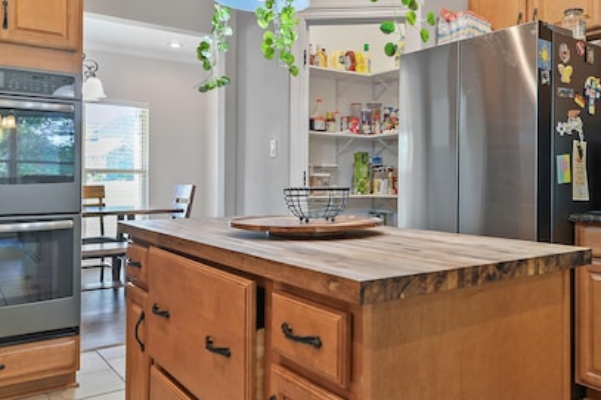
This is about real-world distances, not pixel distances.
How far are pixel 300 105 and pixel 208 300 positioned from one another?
8.84 ft

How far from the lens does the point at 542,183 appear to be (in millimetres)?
2307

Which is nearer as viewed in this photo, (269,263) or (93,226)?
(269,263)

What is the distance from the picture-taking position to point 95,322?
4024 mm

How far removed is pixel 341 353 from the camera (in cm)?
85

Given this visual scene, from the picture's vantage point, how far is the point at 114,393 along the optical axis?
2.74 meters

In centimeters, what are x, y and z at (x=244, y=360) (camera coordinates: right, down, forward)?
(-11, 34, 113)

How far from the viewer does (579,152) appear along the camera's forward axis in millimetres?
2425

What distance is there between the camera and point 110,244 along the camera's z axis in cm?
474

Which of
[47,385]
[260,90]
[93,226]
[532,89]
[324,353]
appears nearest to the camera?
[324,353]

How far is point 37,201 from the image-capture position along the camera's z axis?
266 centimetres

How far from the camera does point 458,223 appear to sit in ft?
8.84

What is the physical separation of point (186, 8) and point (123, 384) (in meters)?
2.67

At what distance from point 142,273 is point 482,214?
1630 mm

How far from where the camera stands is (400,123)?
3082 millimetres

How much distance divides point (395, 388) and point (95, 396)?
7.44 ft

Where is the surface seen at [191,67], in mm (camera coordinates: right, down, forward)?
(-1391, -1726, 7003)

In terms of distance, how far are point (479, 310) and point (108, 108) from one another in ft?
20.6

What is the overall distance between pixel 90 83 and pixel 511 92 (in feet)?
14.5

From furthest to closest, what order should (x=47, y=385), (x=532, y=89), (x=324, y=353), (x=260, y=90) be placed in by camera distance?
(x=260, y=90) > (x=47, y=385) > (x=532, y=89) > (x=324, y=353)

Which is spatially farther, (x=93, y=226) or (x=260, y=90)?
(x=93, y=226)

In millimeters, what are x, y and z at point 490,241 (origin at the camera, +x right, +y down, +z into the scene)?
(490, 107, 1307)

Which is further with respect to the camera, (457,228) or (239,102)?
(239,102)
